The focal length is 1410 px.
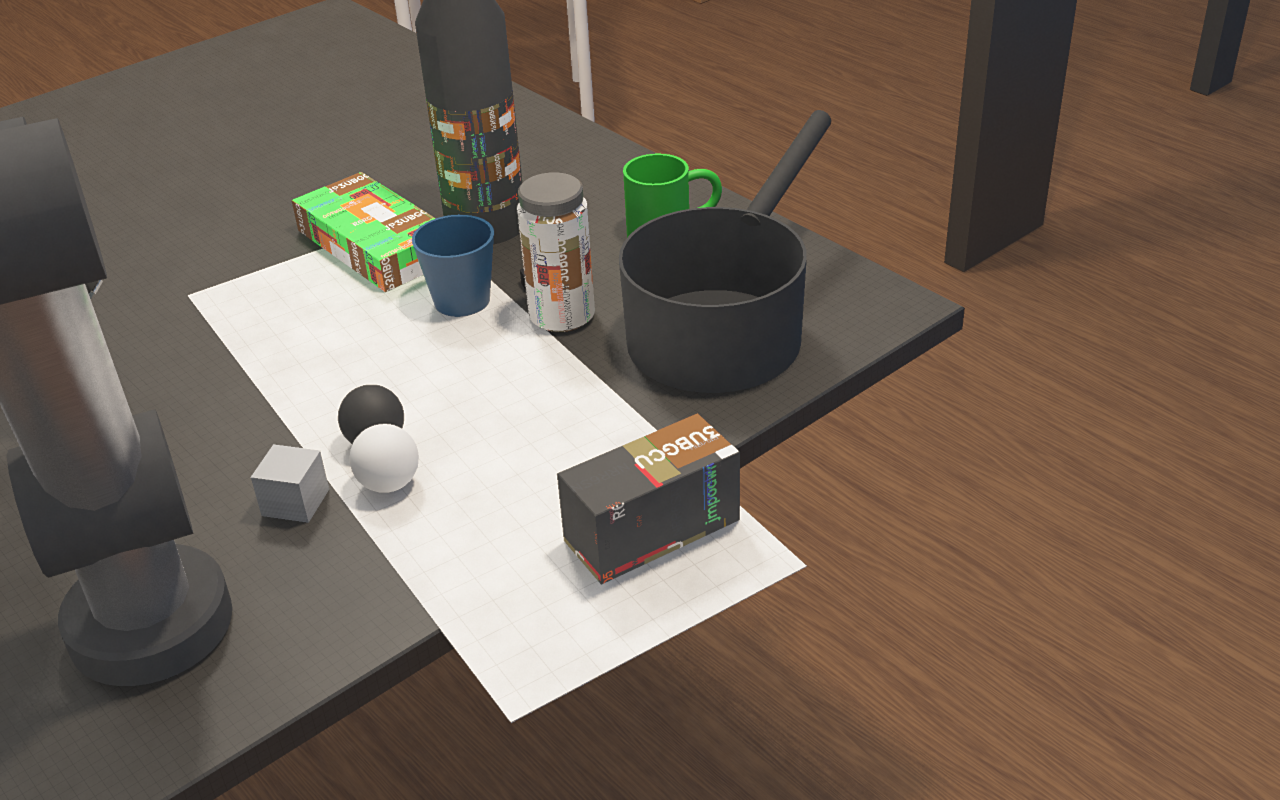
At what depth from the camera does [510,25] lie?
12.663ft

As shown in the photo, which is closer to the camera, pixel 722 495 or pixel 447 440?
pixel 722 495

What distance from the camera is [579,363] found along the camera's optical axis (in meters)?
1.31

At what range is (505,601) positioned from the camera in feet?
3.53

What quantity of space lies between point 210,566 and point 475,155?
53.9 cm

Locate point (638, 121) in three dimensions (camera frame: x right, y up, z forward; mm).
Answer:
(-4, 665, 3370)

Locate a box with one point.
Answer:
(364,228)

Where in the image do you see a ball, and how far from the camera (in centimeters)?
(368, 410), 118.9 centimeters

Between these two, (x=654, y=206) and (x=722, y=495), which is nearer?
(x=722, y=495)

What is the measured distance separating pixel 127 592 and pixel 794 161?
74.0 centimetres

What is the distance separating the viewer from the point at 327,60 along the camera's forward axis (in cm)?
188.3

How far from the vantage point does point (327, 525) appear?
3.784 ft

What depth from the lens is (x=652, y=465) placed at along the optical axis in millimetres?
1082

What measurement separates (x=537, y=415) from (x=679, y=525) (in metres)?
0.22

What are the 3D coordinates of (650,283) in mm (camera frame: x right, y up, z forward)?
(10, 112, 1362)

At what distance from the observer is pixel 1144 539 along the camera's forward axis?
2176 millimetres

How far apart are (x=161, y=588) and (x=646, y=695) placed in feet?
3.48

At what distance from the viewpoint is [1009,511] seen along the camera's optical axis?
7.347 feet

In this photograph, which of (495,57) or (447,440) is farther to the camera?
(495,57)
